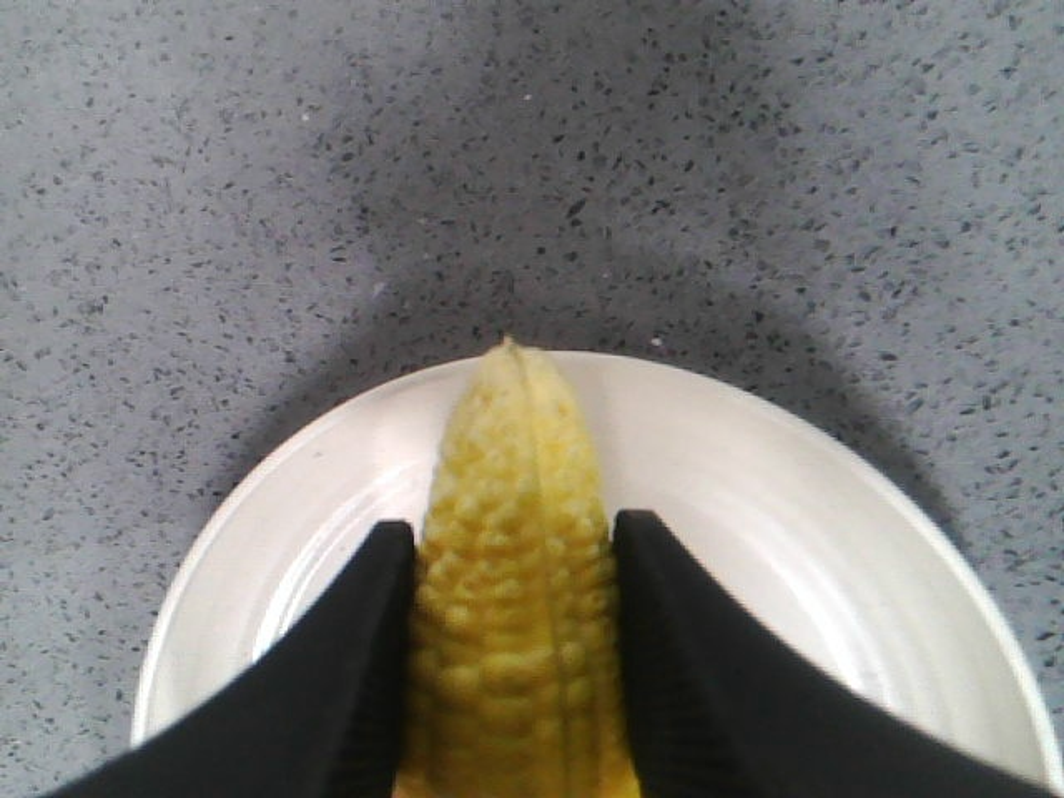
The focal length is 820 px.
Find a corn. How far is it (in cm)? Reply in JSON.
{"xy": [516, 714], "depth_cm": 9.6}
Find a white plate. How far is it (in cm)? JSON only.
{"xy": [785, 514], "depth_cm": 17.0}
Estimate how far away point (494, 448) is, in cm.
10.9
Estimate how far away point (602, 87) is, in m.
0.185
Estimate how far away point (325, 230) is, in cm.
20.3
